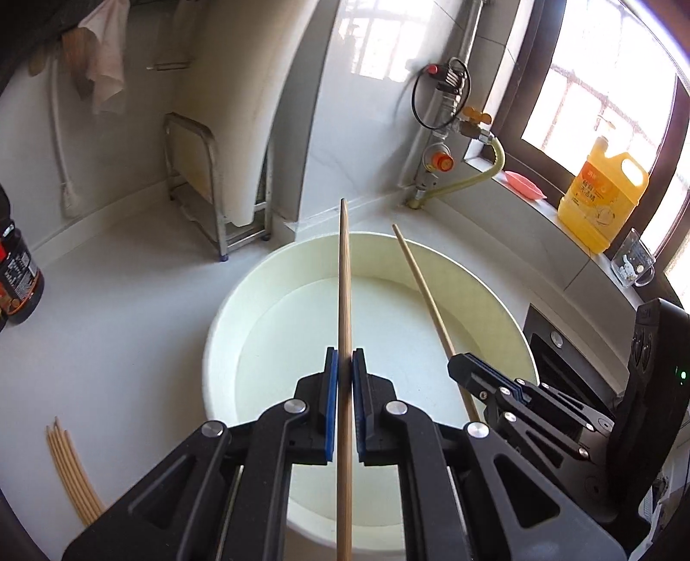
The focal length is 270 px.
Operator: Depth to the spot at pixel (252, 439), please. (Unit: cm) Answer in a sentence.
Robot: Relative to the camera, the spot at pixel (252, 439) sits at a depth of 6.0 cm.
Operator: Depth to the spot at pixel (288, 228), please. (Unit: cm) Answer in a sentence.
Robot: Relative to the camera, the spot at pixel (288, 228) sits at a depth of 33.3 cm.
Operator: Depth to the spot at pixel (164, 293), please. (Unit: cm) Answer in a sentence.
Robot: Relative to the camera, the spot at pixel (164, 293) sits at a depth of 26.9 cm.
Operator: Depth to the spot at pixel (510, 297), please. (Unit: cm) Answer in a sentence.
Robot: Relative to the camera, the spot at pixel (510, 297) sits at a depth of 40.6 cm.
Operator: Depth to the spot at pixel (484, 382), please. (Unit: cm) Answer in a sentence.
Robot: Relative to the camera, the spot at pixel (484, 382) sits at a depth of 13.6 cm.
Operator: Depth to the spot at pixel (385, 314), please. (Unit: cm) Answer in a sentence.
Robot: Relative to the camera, the spot at pixel (385, 314) sits at a depth of 28.5 cm.
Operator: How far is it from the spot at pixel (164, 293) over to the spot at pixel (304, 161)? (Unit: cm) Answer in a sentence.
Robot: The distance of the spot at pixel (164, 293) from the spot at pixel (304, 161) is about 23.1 cm.
